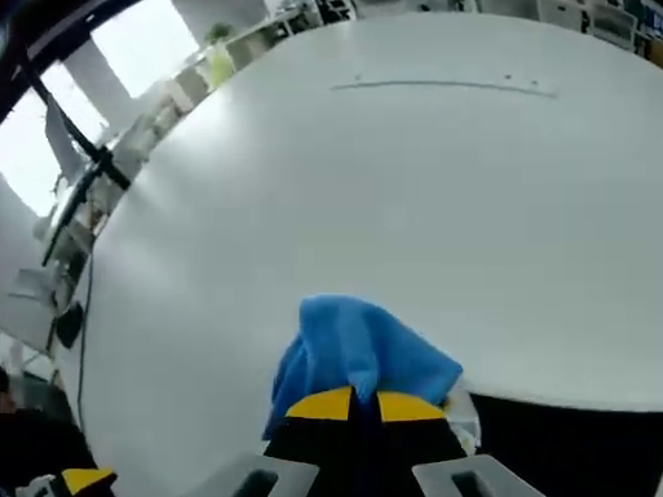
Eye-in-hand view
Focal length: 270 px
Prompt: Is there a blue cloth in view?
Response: yes

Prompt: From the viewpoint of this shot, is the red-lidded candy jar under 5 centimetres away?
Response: I don't see any red-lidded candy jar in this image.

